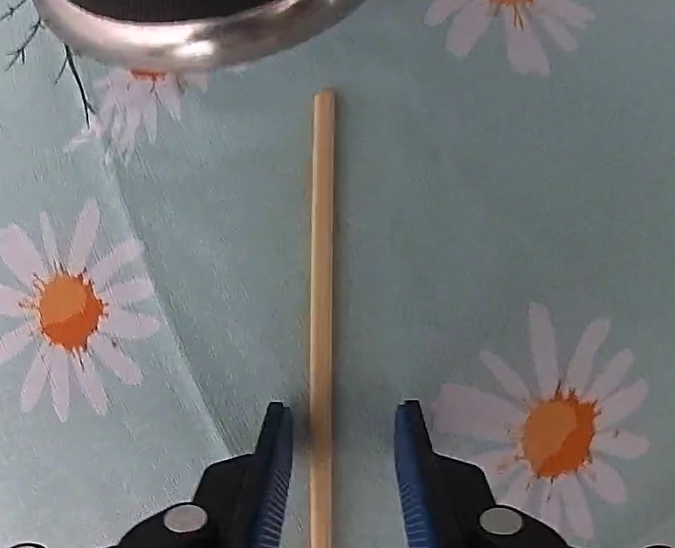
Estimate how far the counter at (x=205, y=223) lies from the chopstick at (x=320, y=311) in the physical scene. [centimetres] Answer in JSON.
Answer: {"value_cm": 3.6}
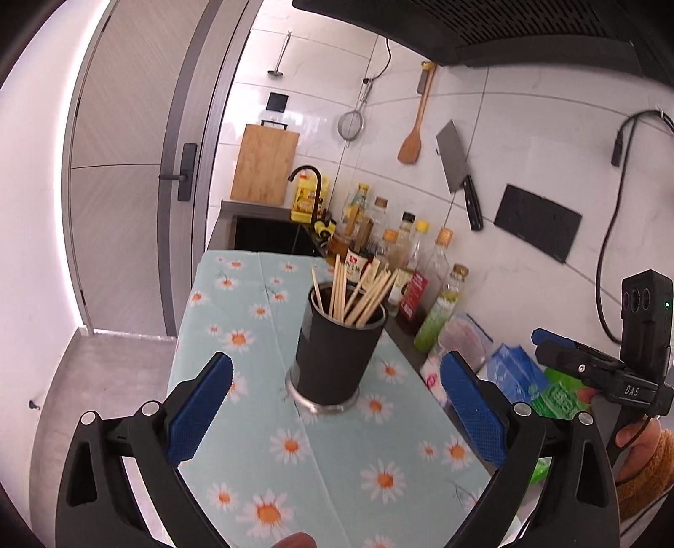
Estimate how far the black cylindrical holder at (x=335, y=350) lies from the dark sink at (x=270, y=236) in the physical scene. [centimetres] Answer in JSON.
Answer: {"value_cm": 97.4}
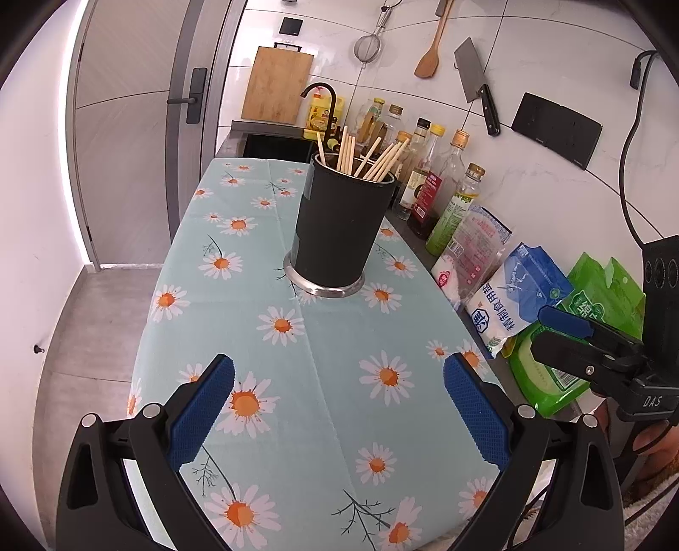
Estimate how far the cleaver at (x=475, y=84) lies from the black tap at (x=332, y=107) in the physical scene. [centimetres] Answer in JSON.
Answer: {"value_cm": 68.6}
